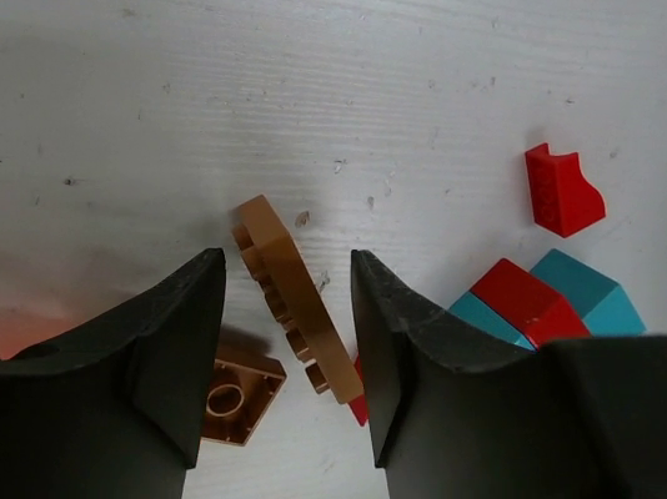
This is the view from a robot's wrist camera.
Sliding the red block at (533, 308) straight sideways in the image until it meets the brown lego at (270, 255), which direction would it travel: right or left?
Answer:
left
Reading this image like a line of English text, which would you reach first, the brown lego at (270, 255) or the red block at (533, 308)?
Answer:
the brown lego
